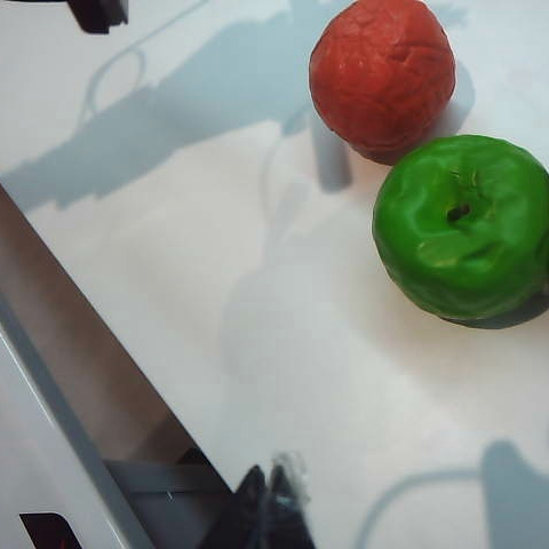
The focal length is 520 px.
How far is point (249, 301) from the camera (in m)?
0.31
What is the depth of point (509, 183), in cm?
20.0
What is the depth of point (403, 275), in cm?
21.9
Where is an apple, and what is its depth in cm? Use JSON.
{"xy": [468, 223], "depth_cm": 20.2}
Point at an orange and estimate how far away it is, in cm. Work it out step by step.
Pixel: (383, 74)
Edges: (324, 120), (444, 30)
Apparent size = sqrt((444 - 324)^2 + (120 - 30)^2) = 150 px
Physical size ≈ 7.2 cm
Depth = focal length * physical size / apparent size = 520 * 7.2 / 150 = 25.0 cm
